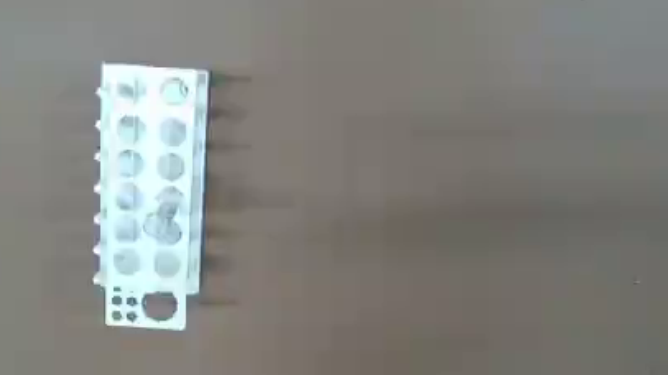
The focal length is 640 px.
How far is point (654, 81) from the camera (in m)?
0.608
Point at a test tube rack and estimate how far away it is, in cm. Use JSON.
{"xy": [148, 193], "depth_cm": 53.6}
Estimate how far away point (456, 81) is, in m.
0.608
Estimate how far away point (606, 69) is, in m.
0.606
